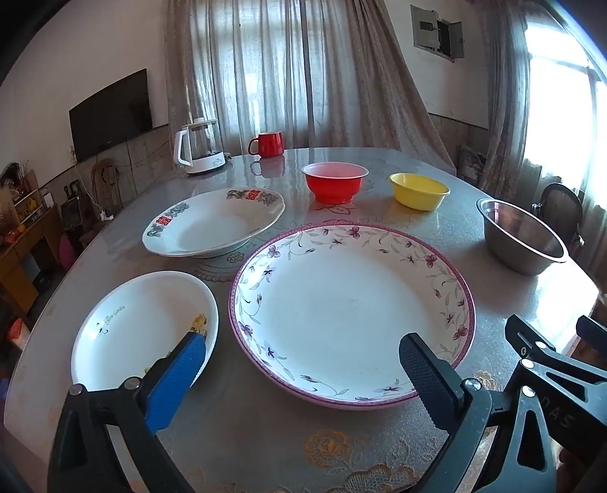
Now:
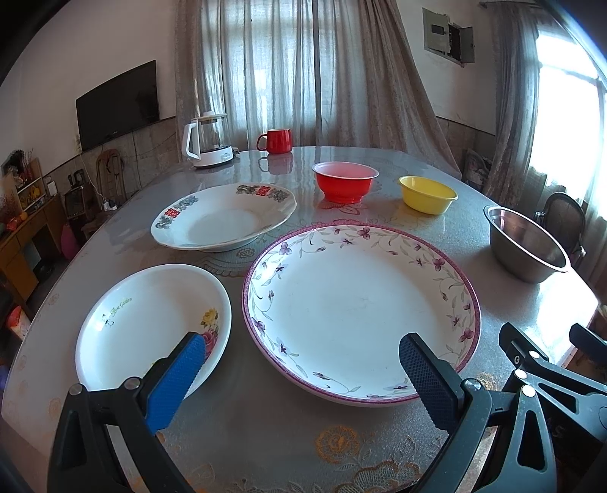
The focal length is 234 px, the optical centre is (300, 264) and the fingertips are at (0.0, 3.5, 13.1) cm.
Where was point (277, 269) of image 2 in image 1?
[265, 273]
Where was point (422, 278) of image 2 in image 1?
[413, 276]
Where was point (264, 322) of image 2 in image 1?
[252, 326]
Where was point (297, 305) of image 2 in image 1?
[285, 308]
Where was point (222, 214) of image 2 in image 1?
[212, 219]
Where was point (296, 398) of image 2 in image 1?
[284, 402]
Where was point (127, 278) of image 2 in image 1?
[120, 286]
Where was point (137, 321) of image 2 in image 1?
[130, 328]
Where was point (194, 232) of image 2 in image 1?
[185, 239]
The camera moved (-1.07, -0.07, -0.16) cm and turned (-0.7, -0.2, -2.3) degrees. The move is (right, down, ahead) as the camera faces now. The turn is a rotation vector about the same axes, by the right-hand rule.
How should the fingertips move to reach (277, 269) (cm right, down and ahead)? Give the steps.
In image 1: (265, 273)
Lens distortion: small
Without the rotation = (265, 273) rotated by (0.7, 0.2, 2.3) degrees = (266, 269)
Parallax in x = 266 - 277 = -11 px
Pixels from centre = 266 - 300 = -34 px
Depth = (focal length * move right - pixels from centre * move ahead) / parallax = (234 * (-1.07) - (-34) * (-0.16)) / (-11) = (-250.38 - 5.44) / (-11) = -255.82 / (-11) = 23.3 cm
Right of the camera = (x - centre x) * depth / focal length = (277 - 300) * 23.3 / 234 = -2.3 cm
Down from the camera = (y - centre y) * depth / focal length = (269 - 264) * 23.3 / 234 = 0.5 cm
From the fingertips = (right, down, depth) - fingertips = (-2.3, 0.5, 23.3) - (0.0, 3.5, 13.1) = (-2.3, -3.0, 10.2) cm
Would the fingertips close on that exact spot? no
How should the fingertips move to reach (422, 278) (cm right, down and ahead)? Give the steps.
In image 1: (413, 276)
Lens distortion: too large to triangulate
Depth ≈ 21.9 cm
Right of the camera ≈ 12.6 cm
Down from the camera ≈ 1.4 cm
From the fingertips = (right, down, depth) - fingertips = (12.6, 1.4, 21.9) - (0.0, 3.5, 13.1) = (12.6, -2.1, 8.8) cm
Would the fingertips close on that exact spot? no
